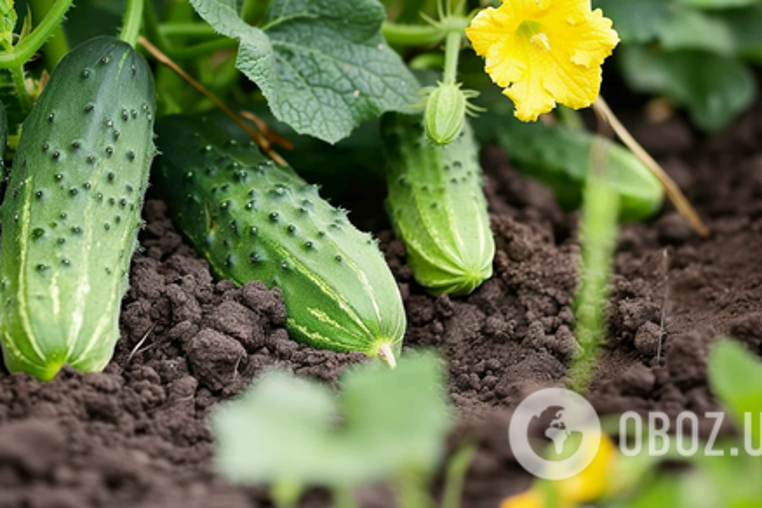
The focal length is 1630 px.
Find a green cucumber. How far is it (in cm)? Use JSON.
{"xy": [73, 211], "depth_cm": 56.3}
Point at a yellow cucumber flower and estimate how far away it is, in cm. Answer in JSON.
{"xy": [545, 46], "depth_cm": 59.2}
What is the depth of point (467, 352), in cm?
59.4
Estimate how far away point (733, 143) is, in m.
0.81
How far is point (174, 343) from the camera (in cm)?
57.0
